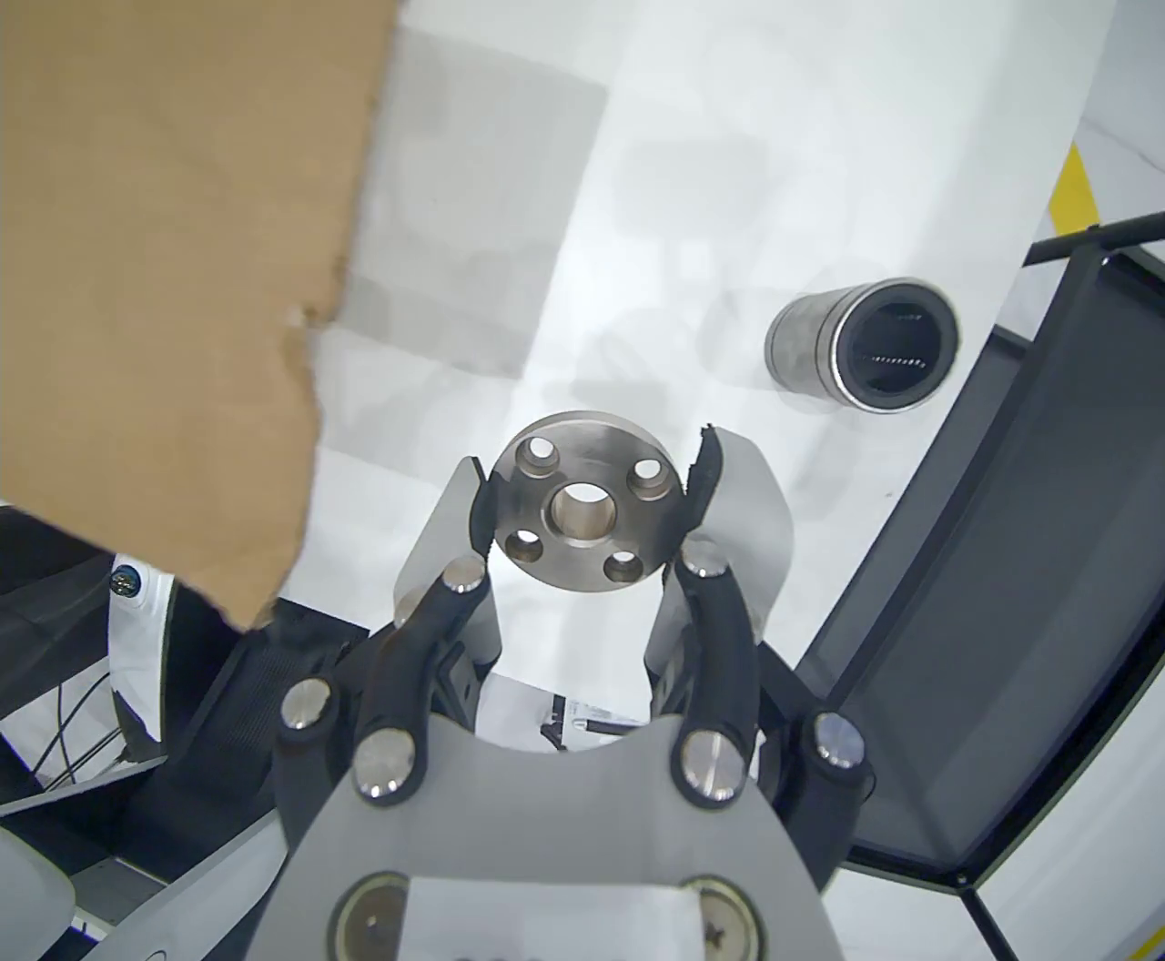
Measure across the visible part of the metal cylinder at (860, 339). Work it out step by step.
True size ≈ 4.9 cm
Edge pixels: (850, 287), (875, 412)
Apparent size = √((875 − 850)² + (412 − 287)²) = 127 px
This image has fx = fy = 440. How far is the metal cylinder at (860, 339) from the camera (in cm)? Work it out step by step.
Distance from the camera = focal length × true size / apparent size = 440 × 4.9 / 127 = 17.0 cm
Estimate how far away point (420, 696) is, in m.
0.069
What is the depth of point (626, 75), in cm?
19.7
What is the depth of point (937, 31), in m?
0.177
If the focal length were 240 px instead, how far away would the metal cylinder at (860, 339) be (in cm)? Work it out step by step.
Distance from the camera = focal length × true size / apparent size = 240 × 4.9 / 127 = 9.3 cm
